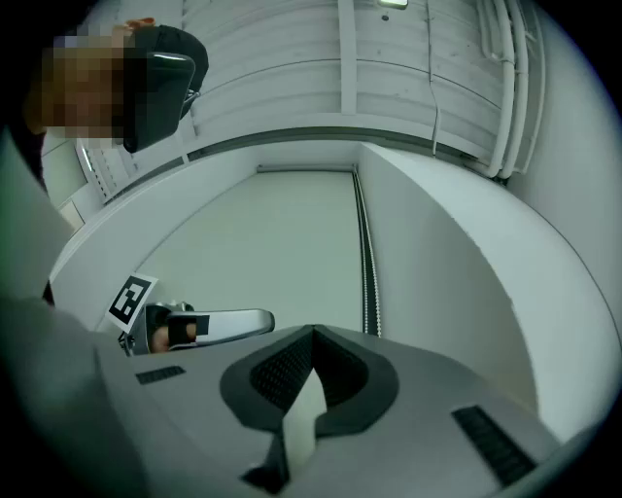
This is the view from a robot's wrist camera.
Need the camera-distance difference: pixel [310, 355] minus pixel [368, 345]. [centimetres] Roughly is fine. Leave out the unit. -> 3
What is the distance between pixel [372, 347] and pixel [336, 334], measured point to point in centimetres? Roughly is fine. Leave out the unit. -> 3
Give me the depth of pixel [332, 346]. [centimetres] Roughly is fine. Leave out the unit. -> 8
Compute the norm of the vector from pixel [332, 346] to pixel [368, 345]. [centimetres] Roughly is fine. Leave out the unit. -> 2
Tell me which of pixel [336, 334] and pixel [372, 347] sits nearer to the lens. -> pixel [372, 347]
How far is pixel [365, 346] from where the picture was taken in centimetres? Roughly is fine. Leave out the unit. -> 7
